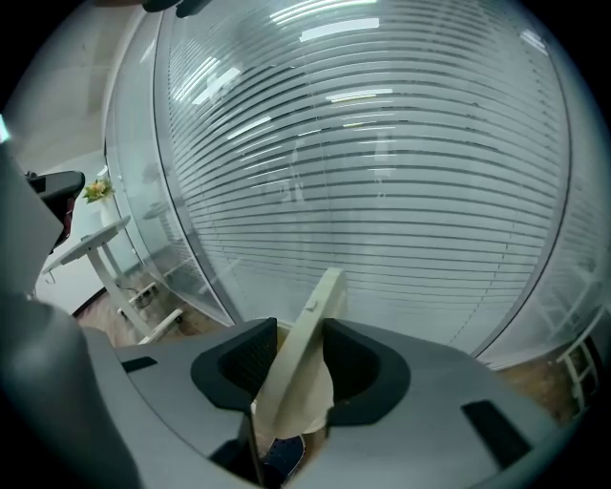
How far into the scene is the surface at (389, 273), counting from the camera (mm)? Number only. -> 260
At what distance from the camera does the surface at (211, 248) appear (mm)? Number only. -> 452
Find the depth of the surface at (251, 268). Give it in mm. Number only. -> 414
